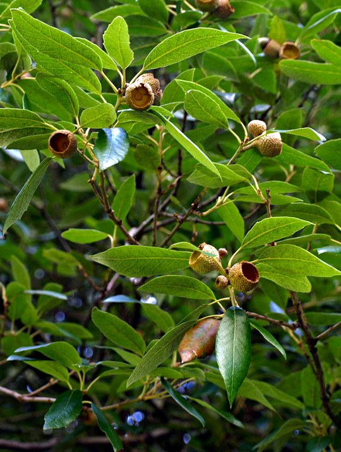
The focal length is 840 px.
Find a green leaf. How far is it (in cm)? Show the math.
Pixel: (186, 45)
Edges: (144, 61), (245, 37)
Apparent size = sqrt((245 - 144)**2 + (61 - 37)**2) = 104 px
True size ~ 5.3 cm
Distance from the camera = focal length * true size / apparent size = 840 * 5.3 / 104 = 42.8 cm
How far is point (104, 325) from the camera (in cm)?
50.7
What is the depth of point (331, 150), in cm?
51.3
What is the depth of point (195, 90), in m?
0.450
